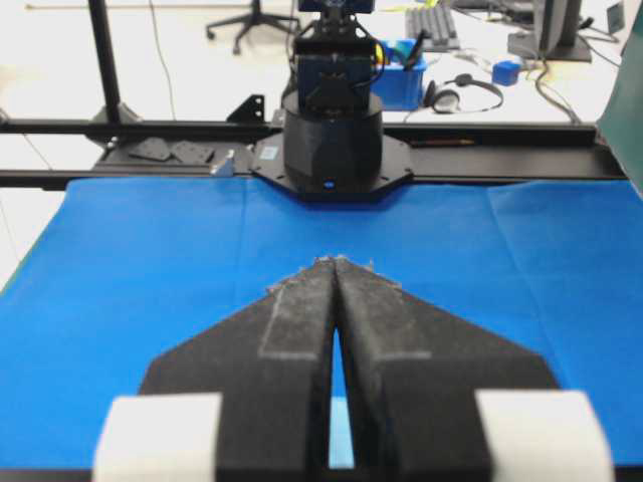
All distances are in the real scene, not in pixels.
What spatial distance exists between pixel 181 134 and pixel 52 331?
0.415 metres

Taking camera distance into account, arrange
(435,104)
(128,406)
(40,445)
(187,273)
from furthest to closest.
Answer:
(435,104), (187,273), (40,445), (128,406)

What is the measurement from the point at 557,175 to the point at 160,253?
1.569 ft

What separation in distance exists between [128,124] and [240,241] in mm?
331

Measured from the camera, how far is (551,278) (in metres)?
0.614

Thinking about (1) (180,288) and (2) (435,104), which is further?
(2) (435,104)

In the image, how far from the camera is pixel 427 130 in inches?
34.25

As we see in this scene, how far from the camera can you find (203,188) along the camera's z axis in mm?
770

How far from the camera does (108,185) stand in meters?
0.771

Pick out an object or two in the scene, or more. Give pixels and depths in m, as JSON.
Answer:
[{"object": "blue cloth", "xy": [152, 261], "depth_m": 0.643}]

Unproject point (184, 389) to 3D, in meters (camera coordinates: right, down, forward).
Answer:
(-0.016, 0.017, 0.079)

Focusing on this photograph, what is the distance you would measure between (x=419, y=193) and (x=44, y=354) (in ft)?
1.436

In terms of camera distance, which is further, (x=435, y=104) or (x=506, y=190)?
(x=435, y=104)

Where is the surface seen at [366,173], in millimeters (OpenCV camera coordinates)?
(55, -89, 743)

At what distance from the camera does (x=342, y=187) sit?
72.8cm

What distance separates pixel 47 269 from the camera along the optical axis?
2.065ft

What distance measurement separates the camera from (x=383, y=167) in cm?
76.6

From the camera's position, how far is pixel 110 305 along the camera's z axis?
0.585m
